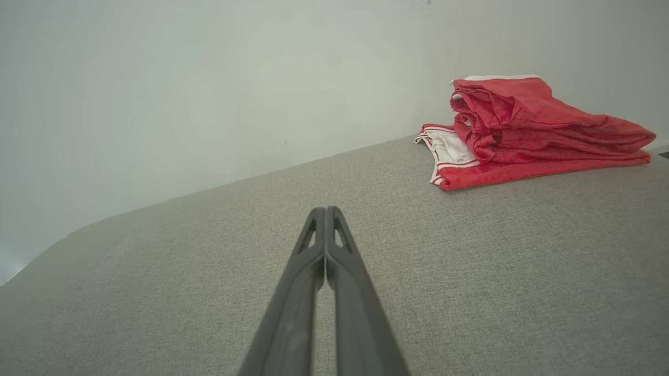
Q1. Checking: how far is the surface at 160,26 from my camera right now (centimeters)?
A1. 52.0

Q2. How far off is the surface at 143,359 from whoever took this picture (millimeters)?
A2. 217

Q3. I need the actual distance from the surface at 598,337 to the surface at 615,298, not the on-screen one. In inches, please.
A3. 1.4

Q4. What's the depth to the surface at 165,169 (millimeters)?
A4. 686

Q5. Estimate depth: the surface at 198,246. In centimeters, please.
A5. 32.1

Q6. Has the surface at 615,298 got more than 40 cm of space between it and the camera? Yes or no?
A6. No.

